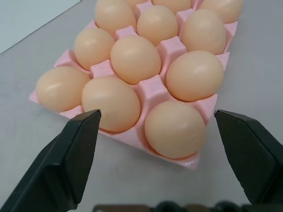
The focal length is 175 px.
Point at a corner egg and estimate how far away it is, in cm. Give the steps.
Position in the image: (174, 128)
Edges: (144, 129), (205, 129)
Apparent span = 205 − 144 = 61 px
Physical span ≈ 3.8 cm
Depth = focal length × physical span / apparent span = 175 × 3.8 / 61 = 10.9 cm
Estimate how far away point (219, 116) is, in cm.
9.4
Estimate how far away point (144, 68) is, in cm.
13.2
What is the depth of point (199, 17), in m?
0.142
